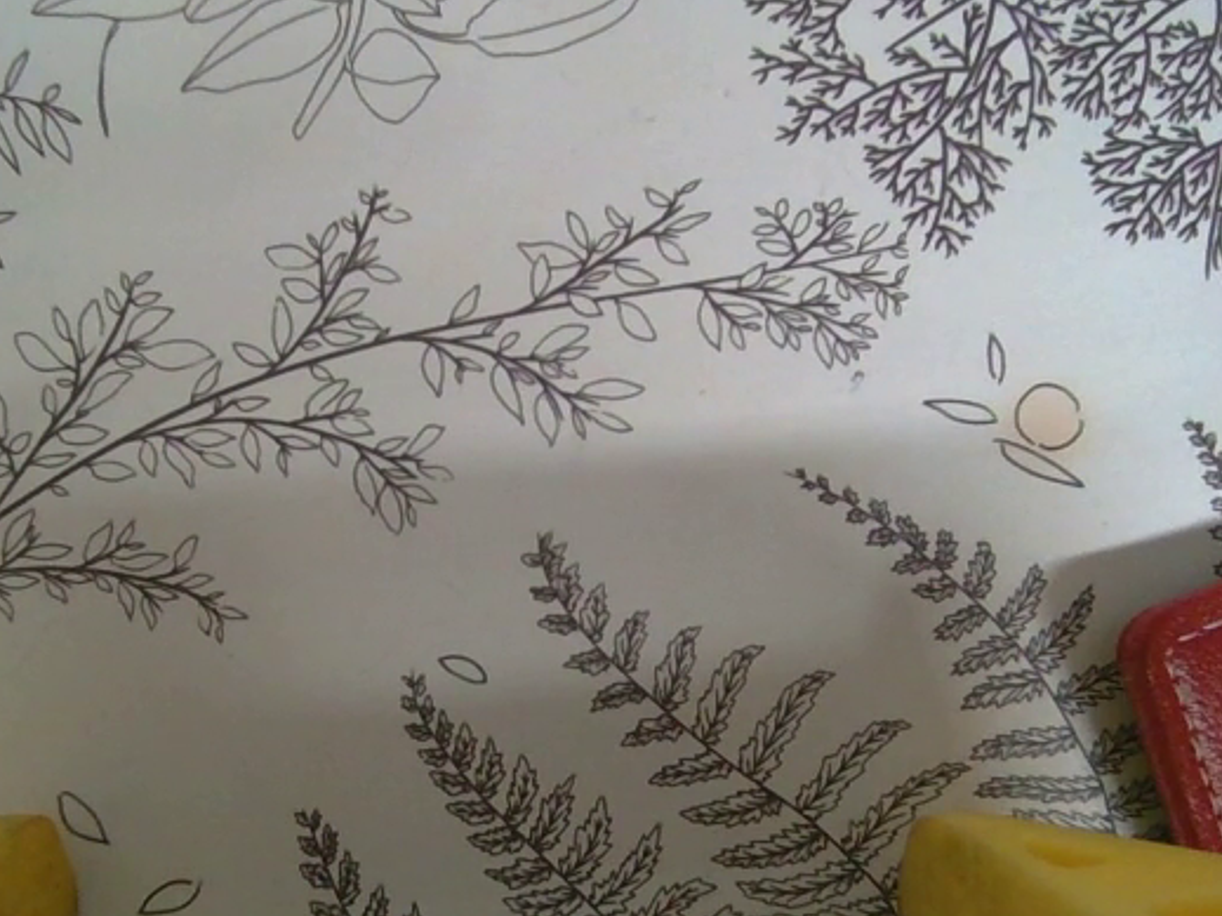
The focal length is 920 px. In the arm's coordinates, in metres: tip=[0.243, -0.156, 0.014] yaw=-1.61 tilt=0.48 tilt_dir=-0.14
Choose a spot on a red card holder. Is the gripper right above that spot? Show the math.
Red card holder: pixel (1185, 644)
Going straight down, the gripper lands at: (516, 841)
Offset right in the picture ~ 0.067 m
Offset up in the picture ~ 0.020 m
Picture right, in the arm's axes = (cos(yaw), sin(yaw)) = (cos(-1.61), sin(-1.61)) = (-0.039, -0.999)
Picture up, in the arm's axes = (-sin(yaw), cos(yaw)) = (0.999, -0.039)
Move = offset right * picture right + offset up * picture up = 0.067 * (-0.039, -0.999) + 0.020 * (0.999, -0.039) = (0.017, -0.068) m
New position = tip + move = (0.243, -0.156) + (0.017, -0.068) = (0.260, -0.224) m
Distance to move = sqrt(0.017**2 + (-0.068)**2) = 0.070 m
Lined up (within 0.02 m)? 0.070 >= 0.02, so no
